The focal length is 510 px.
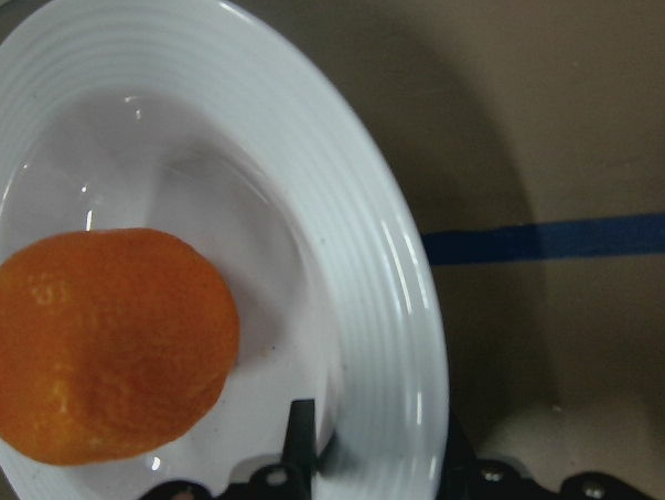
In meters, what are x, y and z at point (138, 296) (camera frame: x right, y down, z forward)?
(-0.051, 0.012, 0.134)

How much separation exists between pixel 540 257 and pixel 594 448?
0.053 m

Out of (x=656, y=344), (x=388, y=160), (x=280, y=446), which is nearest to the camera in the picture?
(x=656, y=344)

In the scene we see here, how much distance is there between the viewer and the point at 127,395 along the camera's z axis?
0.417 feet

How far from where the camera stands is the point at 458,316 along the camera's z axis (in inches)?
5.80

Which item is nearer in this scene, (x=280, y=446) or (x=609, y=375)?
(x=609, y=375)

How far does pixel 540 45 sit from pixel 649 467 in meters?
0.110

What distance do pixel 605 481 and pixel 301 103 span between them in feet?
0.354

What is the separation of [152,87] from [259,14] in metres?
0.042

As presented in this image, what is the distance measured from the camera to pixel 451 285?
0.147 m

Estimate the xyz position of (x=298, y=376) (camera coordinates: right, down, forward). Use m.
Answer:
(-0.011, 0.042, 0.171)

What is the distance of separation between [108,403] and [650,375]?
0.134 metres

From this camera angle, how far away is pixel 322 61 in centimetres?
15.5

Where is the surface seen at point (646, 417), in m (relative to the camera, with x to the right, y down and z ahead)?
(0.079, 0.042, 0.129)

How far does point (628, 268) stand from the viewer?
126 millimetres

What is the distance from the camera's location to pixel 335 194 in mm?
126

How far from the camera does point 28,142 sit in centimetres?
18.3

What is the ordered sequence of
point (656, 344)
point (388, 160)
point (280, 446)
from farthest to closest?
point (280, 446) → point (388, 160) → point (656, 344)

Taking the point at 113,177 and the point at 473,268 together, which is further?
the point at 113,177

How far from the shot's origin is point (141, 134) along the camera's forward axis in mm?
167

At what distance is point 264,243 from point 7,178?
10.6 cm

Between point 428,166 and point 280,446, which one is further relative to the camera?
point 280,446

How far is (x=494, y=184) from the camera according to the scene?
0.137 meters
